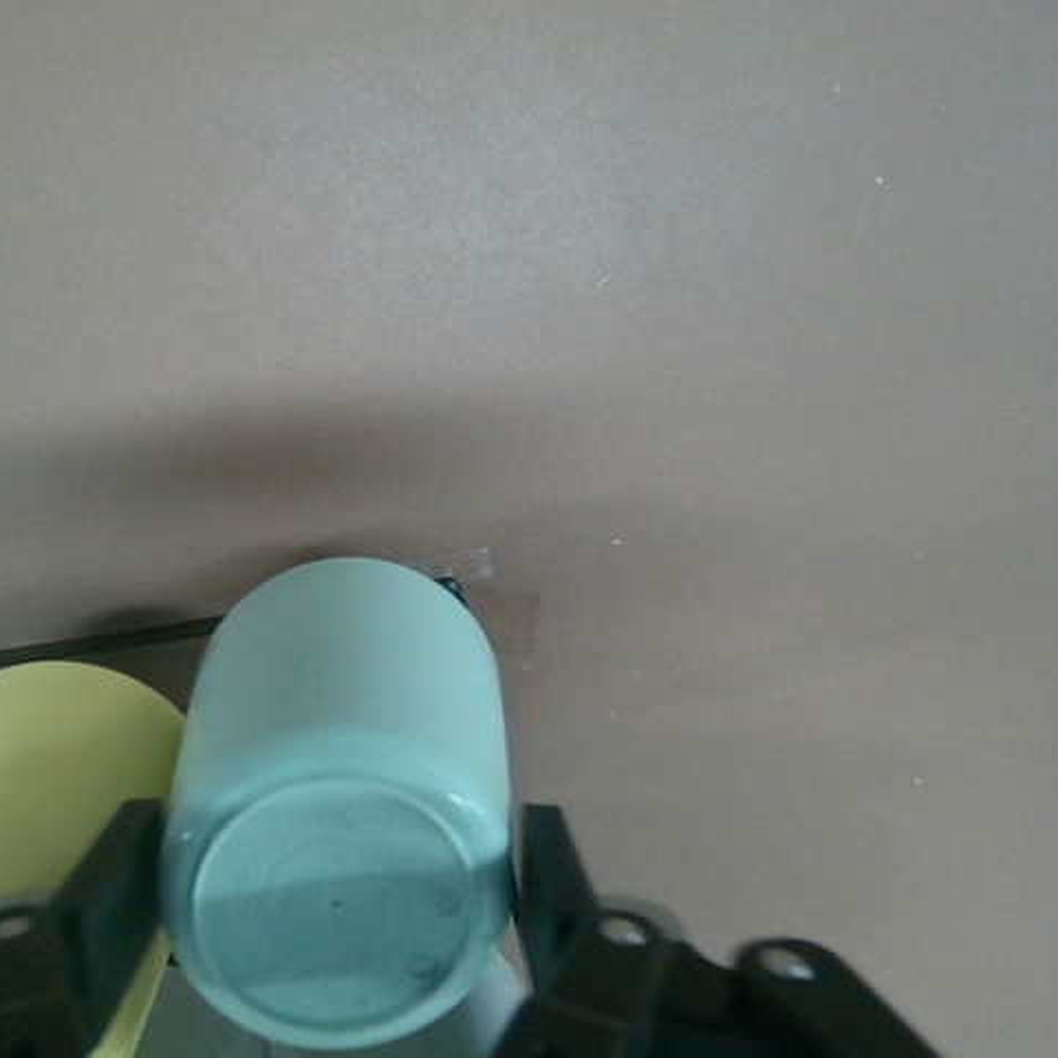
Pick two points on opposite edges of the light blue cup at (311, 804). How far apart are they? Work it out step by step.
Physical size ≈ 5.4 cm
Opposite edges: (170, 804), (508, 804)
Apparent size = 508 - 170 = 338 px
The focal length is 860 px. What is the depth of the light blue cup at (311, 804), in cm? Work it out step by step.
Depth = focal length · physical size / apparent size = 860 · 5.4 / 338 = 13.7 cm
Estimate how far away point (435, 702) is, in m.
0.146
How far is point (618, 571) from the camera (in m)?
0.289
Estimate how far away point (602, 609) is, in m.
0.292
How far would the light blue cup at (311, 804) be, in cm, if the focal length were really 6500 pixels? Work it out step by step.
Depth = focal length · physical size / apparent size = 6500 · 5.4 / 338 = 103.8 cm
